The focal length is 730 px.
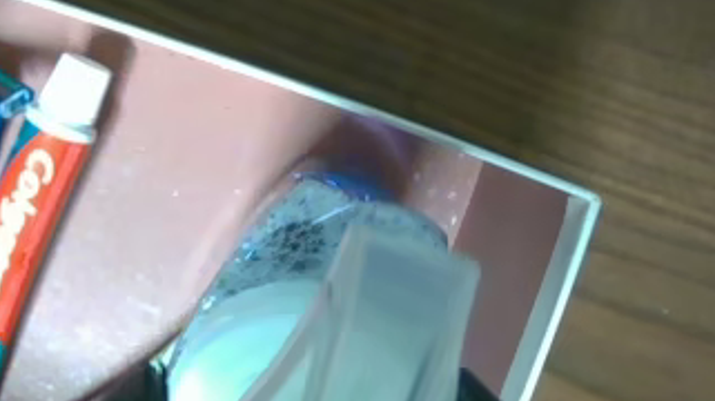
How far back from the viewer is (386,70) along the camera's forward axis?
235 mm

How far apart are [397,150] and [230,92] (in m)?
0.057

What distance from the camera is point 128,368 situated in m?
0.243

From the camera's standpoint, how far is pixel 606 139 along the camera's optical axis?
244 mm

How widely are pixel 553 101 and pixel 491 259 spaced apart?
0.063 meters

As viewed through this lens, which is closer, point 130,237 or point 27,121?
point 27,121

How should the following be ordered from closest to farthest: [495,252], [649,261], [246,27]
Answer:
[495,252], [246,27], [649,261]

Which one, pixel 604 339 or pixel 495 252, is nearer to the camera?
pixel 495 252

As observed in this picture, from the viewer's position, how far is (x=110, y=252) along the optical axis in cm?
23.6

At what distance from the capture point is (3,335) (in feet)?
0.742

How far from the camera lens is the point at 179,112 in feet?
0.755

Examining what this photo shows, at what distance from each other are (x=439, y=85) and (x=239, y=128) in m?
0.067

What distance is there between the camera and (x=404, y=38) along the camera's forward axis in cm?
23.4

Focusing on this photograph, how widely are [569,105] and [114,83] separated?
0.486 feet

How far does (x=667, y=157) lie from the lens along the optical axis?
0.806 ft

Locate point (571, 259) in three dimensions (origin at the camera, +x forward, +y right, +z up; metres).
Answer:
(0.156, 0.044, -0.012)

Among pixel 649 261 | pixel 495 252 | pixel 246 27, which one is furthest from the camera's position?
pixel 649 261

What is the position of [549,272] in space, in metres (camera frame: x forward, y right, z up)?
(0.166, 0.042, -0.016)

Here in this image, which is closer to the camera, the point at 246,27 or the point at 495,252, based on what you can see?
the point at 495,252

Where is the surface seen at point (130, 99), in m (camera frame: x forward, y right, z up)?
(0.228, -0.074, 0.033)

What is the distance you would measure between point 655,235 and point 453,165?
7.3cm

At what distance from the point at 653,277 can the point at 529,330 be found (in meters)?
0.105

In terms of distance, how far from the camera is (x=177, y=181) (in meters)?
0.234
